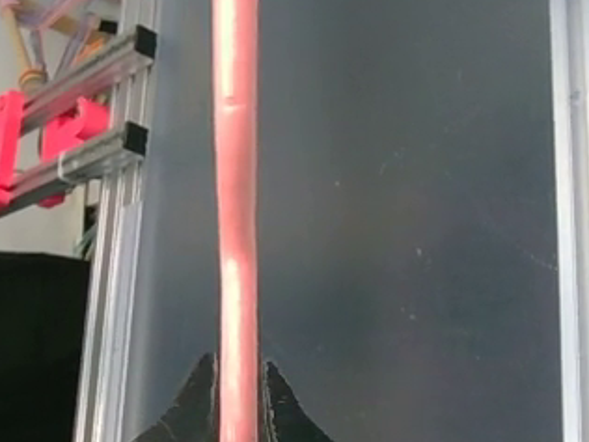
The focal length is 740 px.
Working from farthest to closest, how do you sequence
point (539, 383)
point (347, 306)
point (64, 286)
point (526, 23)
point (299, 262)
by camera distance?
point (64, 286) > point (299, 262) > point (347, 306) > point (526, 23) > point (539, 383)

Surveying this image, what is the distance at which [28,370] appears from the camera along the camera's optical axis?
90.8 cm

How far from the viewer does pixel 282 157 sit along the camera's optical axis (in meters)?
0.595

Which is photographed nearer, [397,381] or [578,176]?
[578,176]

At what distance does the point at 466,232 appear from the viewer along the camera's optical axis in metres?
0.457

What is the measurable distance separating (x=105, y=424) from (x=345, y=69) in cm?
39.2

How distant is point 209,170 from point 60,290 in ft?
1.392

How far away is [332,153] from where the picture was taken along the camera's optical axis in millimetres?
555

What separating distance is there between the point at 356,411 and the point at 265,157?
228 mm

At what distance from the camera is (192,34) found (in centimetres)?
73.4

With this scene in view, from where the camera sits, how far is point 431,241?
47.3cm

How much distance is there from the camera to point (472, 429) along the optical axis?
16.53 inches

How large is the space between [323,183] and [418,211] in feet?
0.304

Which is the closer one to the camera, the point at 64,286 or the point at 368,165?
the point at 368,165

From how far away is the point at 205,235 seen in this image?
2.095 feet

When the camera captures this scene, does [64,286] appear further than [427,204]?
Yes

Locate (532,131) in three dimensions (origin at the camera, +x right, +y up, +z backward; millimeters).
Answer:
(139, 52, -444)

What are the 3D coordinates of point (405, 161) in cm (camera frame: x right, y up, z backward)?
(7.4, 3.9, -50.5)

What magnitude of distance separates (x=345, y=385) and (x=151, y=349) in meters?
0.234

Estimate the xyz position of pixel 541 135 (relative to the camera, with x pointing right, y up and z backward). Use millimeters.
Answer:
(143, 49, -440)

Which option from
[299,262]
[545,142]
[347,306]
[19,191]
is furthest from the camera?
[19,191]

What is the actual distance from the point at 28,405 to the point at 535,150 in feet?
2.390

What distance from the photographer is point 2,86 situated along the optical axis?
2240mm
